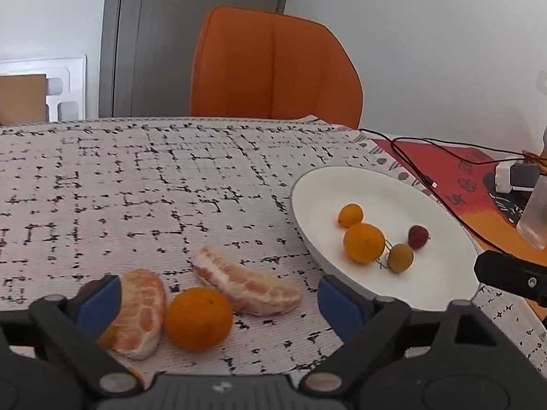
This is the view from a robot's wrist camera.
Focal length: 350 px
1. Does nudging the brown fruit at (401, 253) toward the left edge of the picture mean closing in on the small orange fruit at (200, 317) sideways?
yes
2. A sideways reach starts at the small orange fruit at (200, 317) and ends at the brown fruit at (401, 253). Which image direction is that, left or right?
right
3. Is there more horizontal room between the white plate at (440, 274) and the right edge of the photo than between it and the left edge?
no
